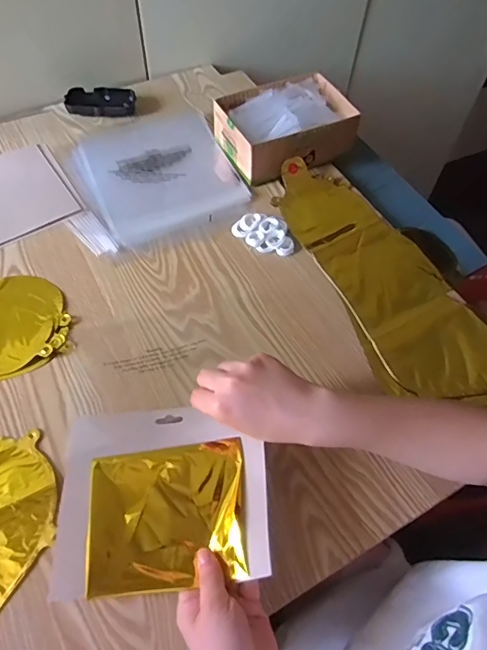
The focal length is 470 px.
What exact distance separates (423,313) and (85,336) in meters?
0.416

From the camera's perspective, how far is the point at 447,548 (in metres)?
0.881

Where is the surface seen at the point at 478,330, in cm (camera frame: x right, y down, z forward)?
(29.3, 0.6, 58.8)

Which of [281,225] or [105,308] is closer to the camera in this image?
[105,308]

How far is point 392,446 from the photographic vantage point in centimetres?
40.9

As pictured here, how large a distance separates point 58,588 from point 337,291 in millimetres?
440

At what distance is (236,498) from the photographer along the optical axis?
0.423 metres

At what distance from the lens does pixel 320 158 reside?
72.6 cm

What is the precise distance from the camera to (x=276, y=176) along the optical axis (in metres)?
0.703

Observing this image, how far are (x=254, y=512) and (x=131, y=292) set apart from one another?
0.316 meters

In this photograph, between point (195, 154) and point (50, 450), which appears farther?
point (195, 154)

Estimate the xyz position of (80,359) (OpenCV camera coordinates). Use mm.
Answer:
(-187, 39, 543)

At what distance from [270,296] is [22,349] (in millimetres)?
302

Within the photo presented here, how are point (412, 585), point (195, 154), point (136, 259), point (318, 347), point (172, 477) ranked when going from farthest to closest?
point (195, 154) > point (136, 259) > point (318, 347) > point (412, 585) > point (172, 477)

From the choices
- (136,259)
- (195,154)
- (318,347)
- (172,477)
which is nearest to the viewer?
(172,477)

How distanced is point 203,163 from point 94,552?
1.821 ft

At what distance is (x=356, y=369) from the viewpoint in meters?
0.552

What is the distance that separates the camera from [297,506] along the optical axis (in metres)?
0.469

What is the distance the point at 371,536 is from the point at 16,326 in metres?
0.455

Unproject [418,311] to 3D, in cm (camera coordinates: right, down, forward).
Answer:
(22.3, -1.8, 60.0)

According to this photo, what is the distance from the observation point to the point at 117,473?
0.437 m

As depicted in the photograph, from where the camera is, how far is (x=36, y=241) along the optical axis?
63.4 cm
